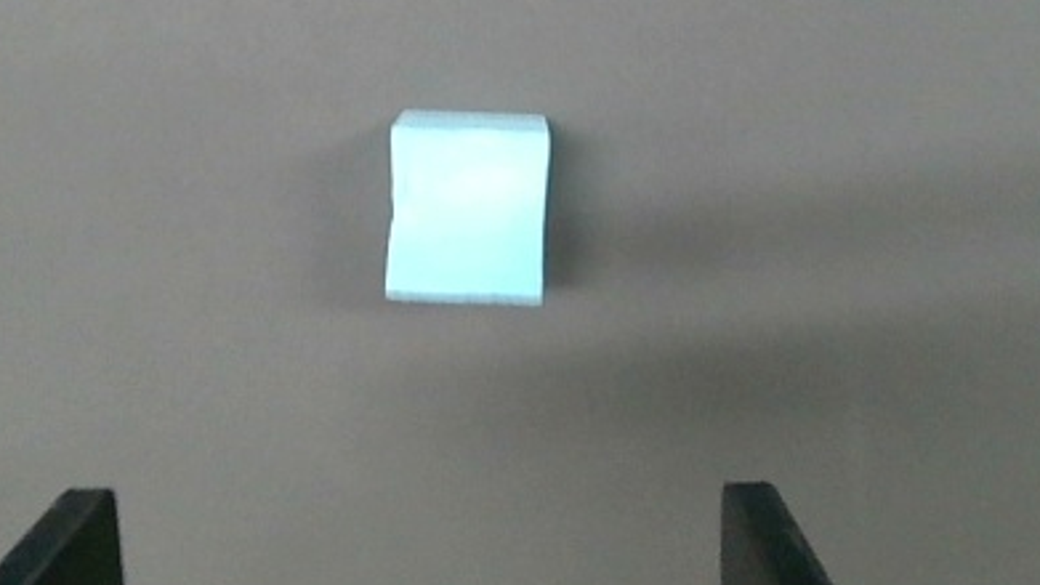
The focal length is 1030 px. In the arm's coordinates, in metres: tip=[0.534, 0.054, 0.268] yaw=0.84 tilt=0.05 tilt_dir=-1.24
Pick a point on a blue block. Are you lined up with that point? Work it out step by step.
Blue block: at (466, 243)
Where the gripper would land: (473, 267)
Gap right in the picture ≈ -0.002 m
Gap up in the picture ≈ 0.009 m
Picture right, in the arm's axes = (cos(yaw), sin(yaw)) = (cos(0.84), sin(0.84)) = (0.667, 0.745)
Picture up, in the arm's axes = (-sin(yaw), cos(yaw)) = (-0.745, 0.667)
Move = gap right × picture right + gap up × picture up = -0.002 × (0.667, 0.745) + 0.009 × (-0.745, 0.667) = (-0.008, 0.005) m
Target = tip + move = (0.534, 0.054) + (-0.008, 0.005) = (0.526, 0.059) m
Length of the move = √((-0.008)² + 0.005²) = 0.009 m
Lined up (within 0.02 m)? 0.009 < 0.02, so yes
